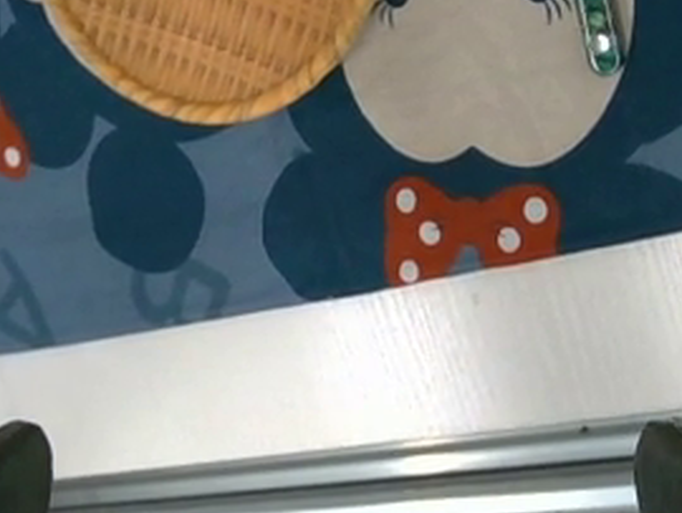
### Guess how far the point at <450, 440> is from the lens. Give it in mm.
434 millimeters

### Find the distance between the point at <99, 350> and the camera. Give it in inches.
20.6 inches

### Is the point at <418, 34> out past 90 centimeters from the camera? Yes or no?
No

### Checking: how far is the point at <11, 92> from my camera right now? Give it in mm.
498 millimeters

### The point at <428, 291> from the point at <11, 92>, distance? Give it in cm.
23.7 centimeters

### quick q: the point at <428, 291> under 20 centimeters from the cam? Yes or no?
No

